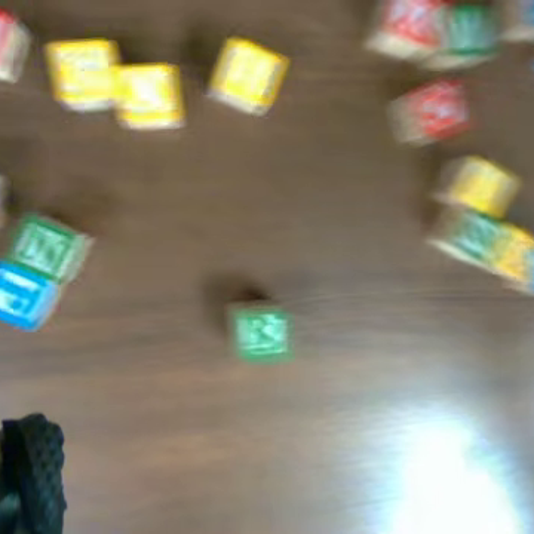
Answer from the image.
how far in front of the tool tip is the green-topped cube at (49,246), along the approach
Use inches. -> ~6.9 in
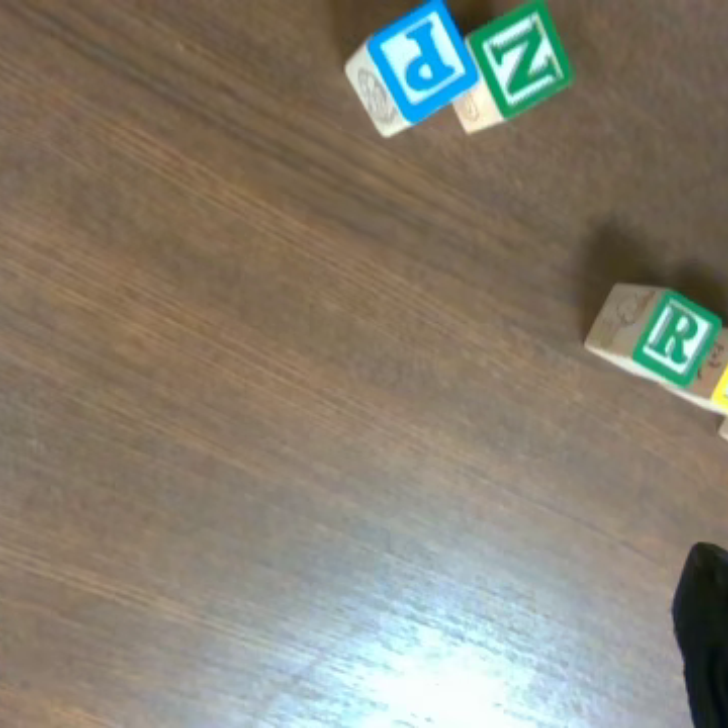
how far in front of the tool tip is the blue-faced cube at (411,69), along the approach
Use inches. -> ~6.4 in
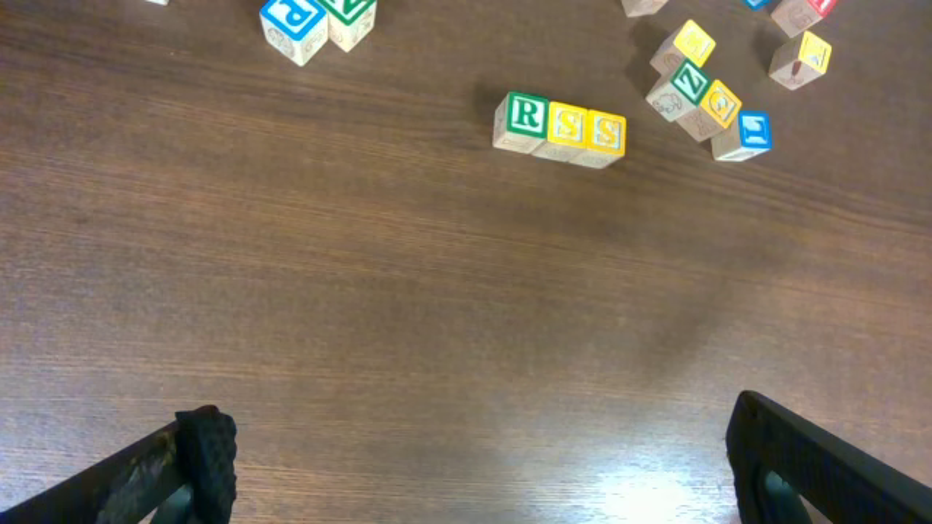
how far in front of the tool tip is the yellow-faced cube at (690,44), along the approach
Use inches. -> ~13.4 in
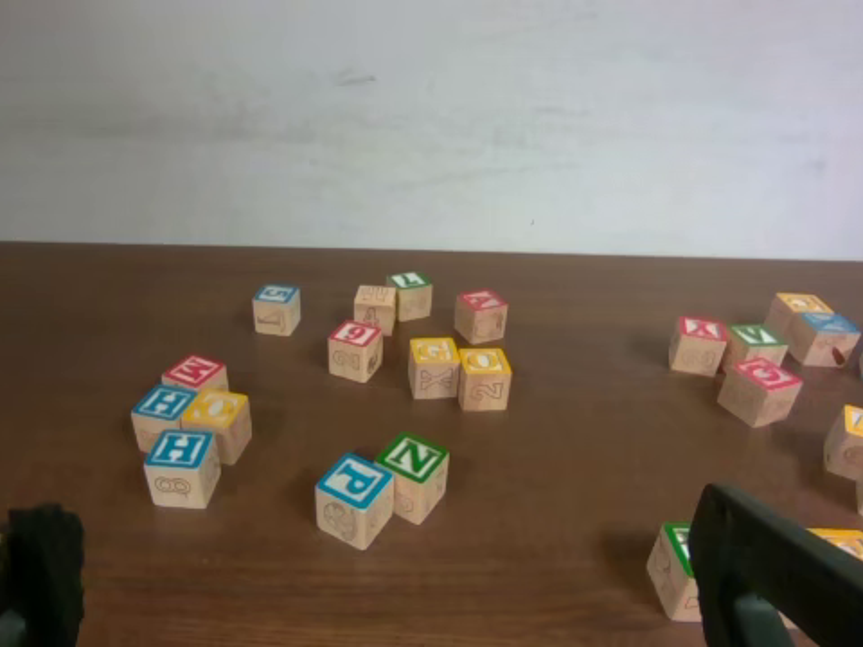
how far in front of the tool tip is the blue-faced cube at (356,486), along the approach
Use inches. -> ~6.1 in
